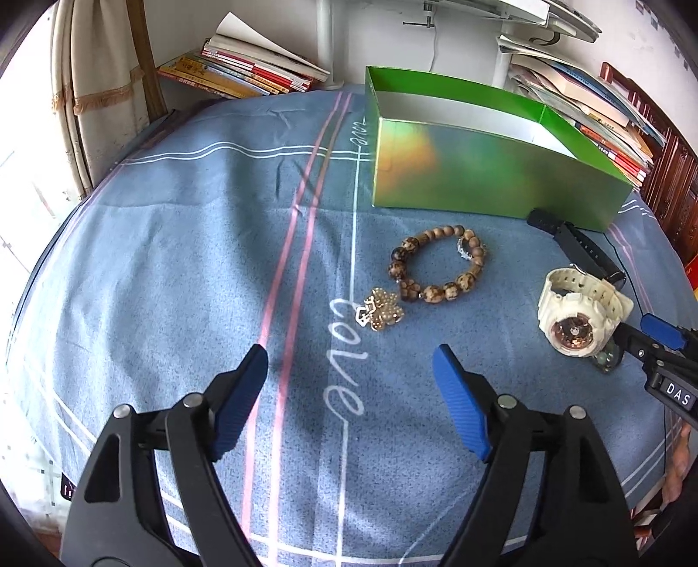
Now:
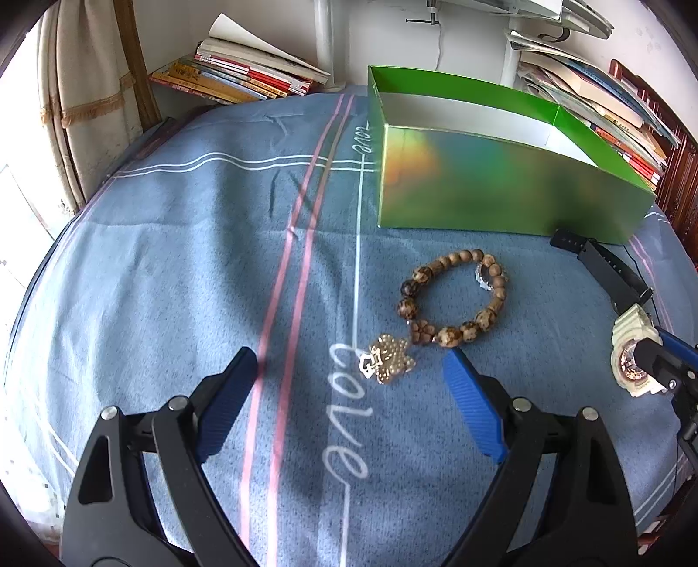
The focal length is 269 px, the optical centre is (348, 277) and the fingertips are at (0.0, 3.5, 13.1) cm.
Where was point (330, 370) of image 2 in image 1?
[330, 320]
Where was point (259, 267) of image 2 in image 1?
[268, 238]
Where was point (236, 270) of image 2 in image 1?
[248, 239]
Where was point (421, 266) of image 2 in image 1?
[409, 237]
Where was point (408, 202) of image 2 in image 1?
[399, 186]
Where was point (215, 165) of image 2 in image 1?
[224, 152]
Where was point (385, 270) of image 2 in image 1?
[378, 241]
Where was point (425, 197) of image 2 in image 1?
[414, 182]
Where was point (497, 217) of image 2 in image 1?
[480, 201]
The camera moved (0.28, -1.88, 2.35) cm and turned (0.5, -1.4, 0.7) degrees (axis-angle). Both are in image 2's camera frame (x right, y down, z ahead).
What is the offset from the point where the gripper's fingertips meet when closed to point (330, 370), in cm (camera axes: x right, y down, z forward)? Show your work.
In image 1: (330, 320)
Lens distortion: too large to triangulate
Estimated depth: about 12.0 cm
Right of the camera: about -0.8 cm
Down from the camera: about 4.4 cm
Offset = (right, down, depth) - fingertips = (-0.8, 4.4, 12.0) - (0.0, 3.5, 13.1) = (-0.8, 0.9, -1.1) cm
Between the fingers? yes
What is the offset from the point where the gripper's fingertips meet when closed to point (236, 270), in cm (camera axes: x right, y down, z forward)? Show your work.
In image 1: (248, 239)
Lens distortion: small
Without the rotation = (248, 239) rotated by (-0.5, 1.4, -0.7) degrees = (255, 243)
Parallax in y = 243 - 270 = -27 px
Pixels from centre = 243 - 277 = -34 px
Depth = (focal length * move down - pixels from centre * move ahead) / parallax = (269 * (-1.88) - (-34) * 2.35) / (-27) = (-505.72 - (-79.9)) / (-27) = -425.82 / (-27) = 15.8 cm
Right of the camera: about -7.0 cm
Down from the camera: about -0.4 cm
Offset = (right, down, depth) - fingertips = (-7.0, -0.4, 15.8) - (0.0, 3.5, 13.1) = (-7.0, -3.9, 2.7) cm
Between the fingers? no
